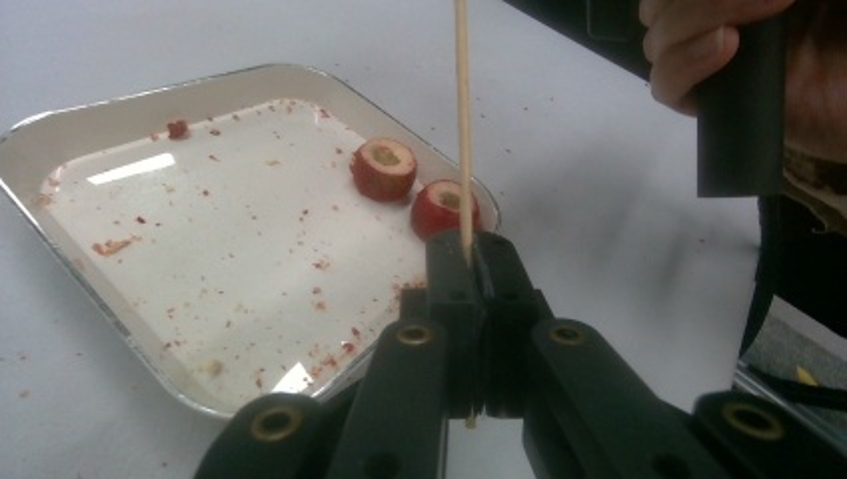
Operator: To grasp the fruit near [384, 164], what opening width is needed in metres? Return JSON.
Robot: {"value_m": 0.030}
Operator: How far apart, point to point, are the fruit near [384, 164] and the tray near [242, 264] in metres? Return JSON.
Robot: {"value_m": 0.076}
Operator: Range to the tray near [242, 264] in metres? Return JSON.
Robot: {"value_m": 0.160}
